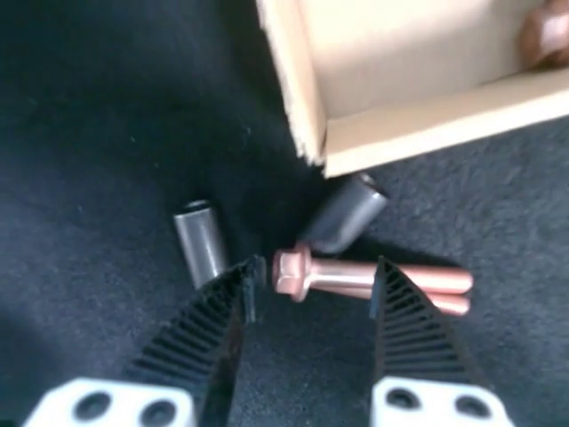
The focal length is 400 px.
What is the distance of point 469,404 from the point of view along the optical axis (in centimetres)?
7.6

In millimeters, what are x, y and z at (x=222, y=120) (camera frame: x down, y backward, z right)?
(-34, -145, -26)

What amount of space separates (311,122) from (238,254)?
2.89 inches

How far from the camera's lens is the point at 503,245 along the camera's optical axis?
0.492 feet

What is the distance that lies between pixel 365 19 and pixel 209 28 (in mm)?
52

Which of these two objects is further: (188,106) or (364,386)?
(364,386)

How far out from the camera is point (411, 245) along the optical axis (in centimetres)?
15.5

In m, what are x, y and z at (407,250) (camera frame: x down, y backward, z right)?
(0.014, -0.156, 0.044)

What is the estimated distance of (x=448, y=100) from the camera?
0.396ft

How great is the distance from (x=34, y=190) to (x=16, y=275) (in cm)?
4.5

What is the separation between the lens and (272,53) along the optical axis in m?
0.136

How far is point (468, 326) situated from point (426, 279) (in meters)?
0.032

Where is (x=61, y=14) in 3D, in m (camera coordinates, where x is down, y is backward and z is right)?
(-0.070, -0.140, -0.081)

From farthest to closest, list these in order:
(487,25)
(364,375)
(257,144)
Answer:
1. (364,375)
2. (257,144)
3. (487,25)

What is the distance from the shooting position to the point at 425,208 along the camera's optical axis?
15.0 centimetres

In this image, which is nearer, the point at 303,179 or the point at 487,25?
the point at 487,25

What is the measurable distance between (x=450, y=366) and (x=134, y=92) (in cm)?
13.3

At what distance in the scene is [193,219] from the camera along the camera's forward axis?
15.0 centimetres

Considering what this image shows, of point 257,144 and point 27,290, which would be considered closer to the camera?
point 257,144

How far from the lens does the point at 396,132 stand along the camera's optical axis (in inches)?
4.08

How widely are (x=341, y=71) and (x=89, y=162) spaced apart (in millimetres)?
102

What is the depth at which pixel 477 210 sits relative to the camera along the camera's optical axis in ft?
0.482

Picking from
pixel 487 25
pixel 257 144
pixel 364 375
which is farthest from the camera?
pixel 364 375
